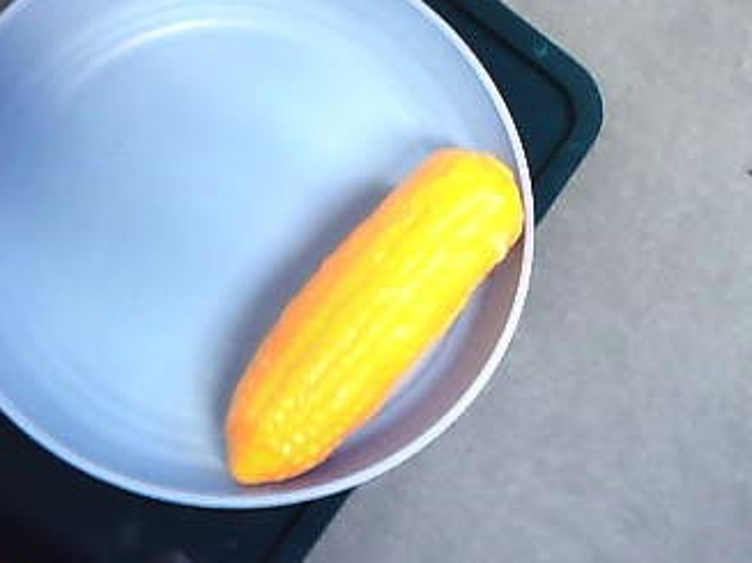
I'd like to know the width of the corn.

Roughly 4.6 cm.

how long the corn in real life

Roughly 14.2 cm.

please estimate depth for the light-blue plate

Roughly 38.4 cm.

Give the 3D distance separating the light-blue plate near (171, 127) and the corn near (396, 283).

Roughly 10.9 cm.

